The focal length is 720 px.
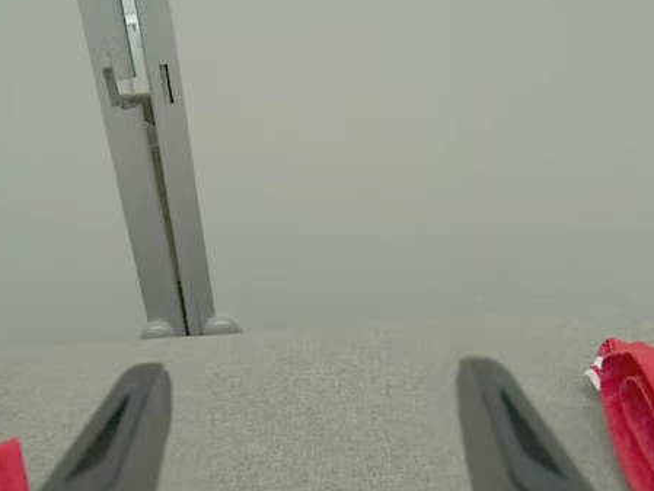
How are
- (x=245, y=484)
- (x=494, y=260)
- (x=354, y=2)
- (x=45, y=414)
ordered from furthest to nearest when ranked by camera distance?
(x=494, y=260) → (x=354, y=2) → (x=45, y=414) → (x=245, y=484)

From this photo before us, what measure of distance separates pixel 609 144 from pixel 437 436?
471mm

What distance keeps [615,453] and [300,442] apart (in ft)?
0.46

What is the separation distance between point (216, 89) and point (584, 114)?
1.131 ft

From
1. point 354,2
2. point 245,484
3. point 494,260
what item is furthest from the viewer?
point 494,260

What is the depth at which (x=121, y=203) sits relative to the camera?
724 millimetres

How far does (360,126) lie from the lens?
0.70 metres

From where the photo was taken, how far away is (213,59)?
26.70 inches

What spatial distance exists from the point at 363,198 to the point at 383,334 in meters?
0.30

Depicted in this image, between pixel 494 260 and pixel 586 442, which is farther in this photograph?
pixel 494 260

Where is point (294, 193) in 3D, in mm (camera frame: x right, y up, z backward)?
(-31, 51, -724)

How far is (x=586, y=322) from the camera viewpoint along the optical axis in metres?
0.44

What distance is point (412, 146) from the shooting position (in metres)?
0.71

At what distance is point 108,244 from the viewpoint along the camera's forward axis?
29.08 inches

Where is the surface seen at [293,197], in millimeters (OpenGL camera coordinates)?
(-33, 47, -725)

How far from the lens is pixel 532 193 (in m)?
0.72

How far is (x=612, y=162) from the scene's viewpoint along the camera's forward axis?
2.347 ft

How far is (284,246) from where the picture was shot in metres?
0.74

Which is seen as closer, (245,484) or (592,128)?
(245,484)

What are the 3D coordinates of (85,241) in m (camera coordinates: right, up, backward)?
(-0.250, 0.004, -0.737)

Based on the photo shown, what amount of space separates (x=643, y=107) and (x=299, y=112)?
1.045 feet

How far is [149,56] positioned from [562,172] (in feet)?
1.34

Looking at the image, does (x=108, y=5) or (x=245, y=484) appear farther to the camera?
(x=108, y=5)
